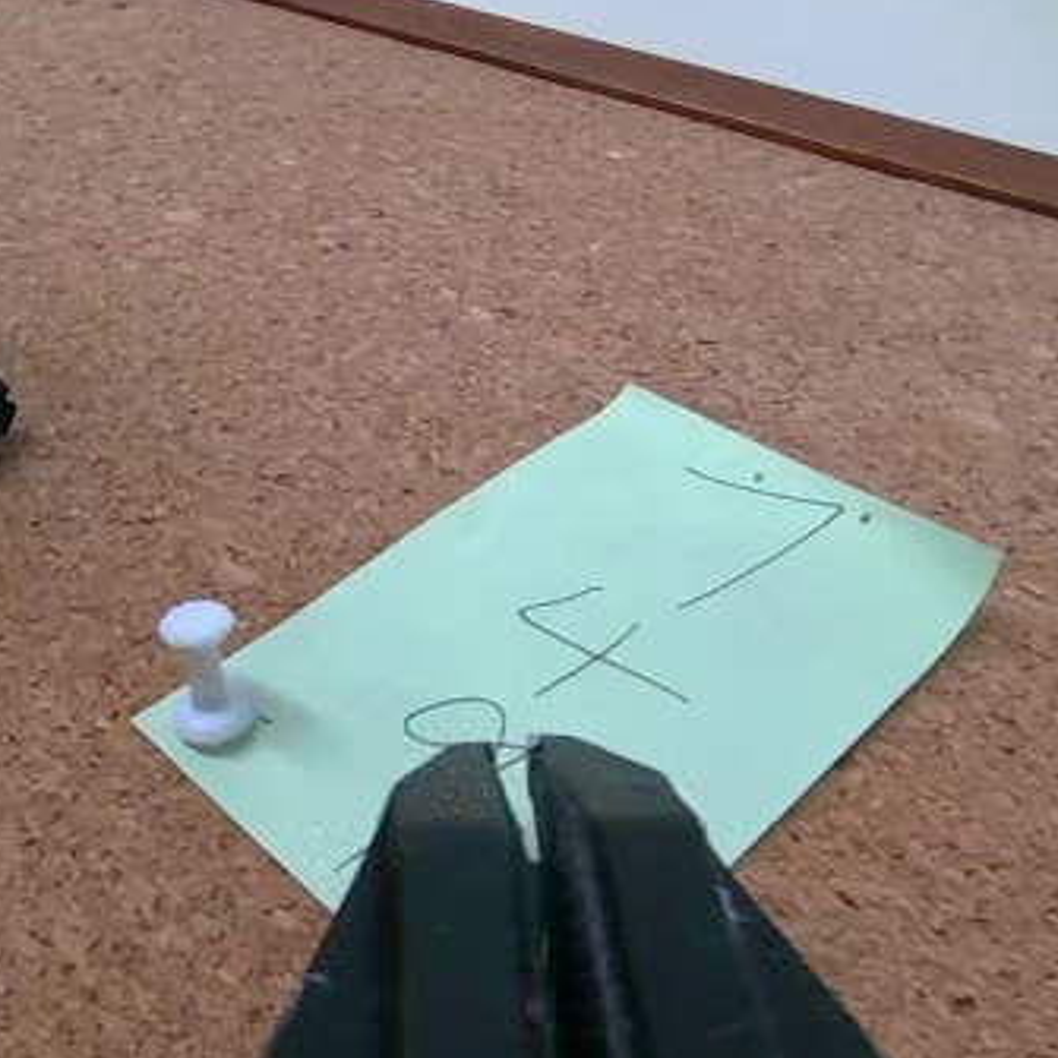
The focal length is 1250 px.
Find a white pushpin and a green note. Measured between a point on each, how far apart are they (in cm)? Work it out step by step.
White pushpin: at (210, 715), depth ≈ 11.6 cm
Green note: at (667, 592), depth ≈ 13.2 cm
Offset across the image ≈ 4.8 cm
Depth offset = 13.2 − 11.6 = 1.6 cm
Total distance = √(offset across the image² + depth offset²) = √(4.8² + 1.6²) = 5.1 cm
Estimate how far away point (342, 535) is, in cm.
14.0
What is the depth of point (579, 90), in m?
0.23
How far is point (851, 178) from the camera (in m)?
0.20
